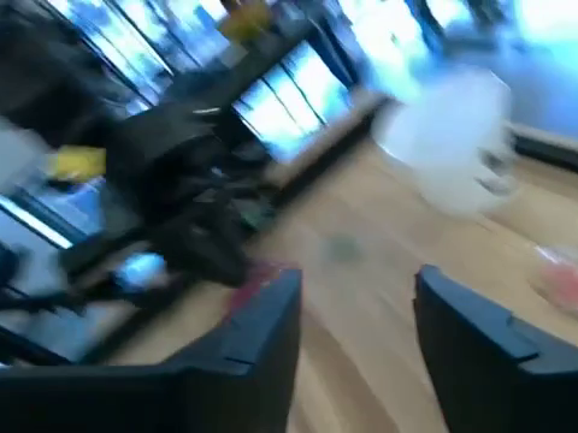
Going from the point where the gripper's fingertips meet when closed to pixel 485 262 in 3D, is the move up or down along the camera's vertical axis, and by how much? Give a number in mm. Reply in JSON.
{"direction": "down", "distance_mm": 31}

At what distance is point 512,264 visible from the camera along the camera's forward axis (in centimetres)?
37.6

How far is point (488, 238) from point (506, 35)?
100.29 inches

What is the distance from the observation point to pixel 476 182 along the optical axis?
0.410 m

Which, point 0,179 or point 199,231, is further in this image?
point 0,179

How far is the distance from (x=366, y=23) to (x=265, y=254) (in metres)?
2.845

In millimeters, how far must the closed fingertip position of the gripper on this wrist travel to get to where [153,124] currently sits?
199

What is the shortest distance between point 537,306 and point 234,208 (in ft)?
0.932

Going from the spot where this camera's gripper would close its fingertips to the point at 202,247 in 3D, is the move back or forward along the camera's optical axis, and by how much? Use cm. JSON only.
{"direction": "forward", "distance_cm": 17.3}

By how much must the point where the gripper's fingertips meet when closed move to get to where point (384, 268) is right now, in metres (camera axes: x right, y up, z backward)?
(0.098, -0.046, -0.366)

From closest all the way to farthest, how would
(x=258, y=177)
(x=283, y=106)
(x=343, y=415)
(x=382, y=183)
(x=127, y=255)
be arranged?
(x=127, y=255), (x=258, y=177), (x=343, y=415), (x=382, y=183), (x=283, y=106)

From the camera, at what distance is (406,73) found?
278.0 cm

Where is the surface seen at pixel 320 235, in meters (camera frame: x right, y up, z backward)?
(0.050, -0.028, -0.593)

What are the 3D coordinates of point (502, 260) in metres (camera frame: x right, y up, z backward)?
(0.222, -0.046, -0.385)

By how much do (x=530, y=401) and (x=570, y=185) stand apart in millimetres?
440

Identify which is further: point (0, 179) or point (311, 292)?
point (0, 179)

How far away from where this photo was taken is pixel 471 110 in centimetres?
46.1

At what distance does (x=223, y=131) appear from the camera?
3.184ft

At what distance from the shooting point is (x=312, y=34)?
39.48 inches

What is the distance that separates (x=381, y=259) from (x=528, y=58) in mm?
2210

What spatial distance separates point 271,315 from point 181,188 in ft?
0.780

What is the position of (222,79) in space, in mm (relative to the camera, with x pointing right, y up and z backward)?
(-159, 331, -961)

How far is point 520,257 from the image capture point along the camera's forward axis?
0.375 m

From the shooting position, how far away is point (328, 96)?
2.970 meters

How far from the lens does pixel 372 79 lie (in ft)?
9.518

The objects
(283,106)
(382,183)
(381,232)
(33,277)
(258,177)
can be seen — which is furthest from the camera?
(33,277)

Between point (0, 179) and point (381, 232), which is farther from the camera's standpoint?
point (0, 179)
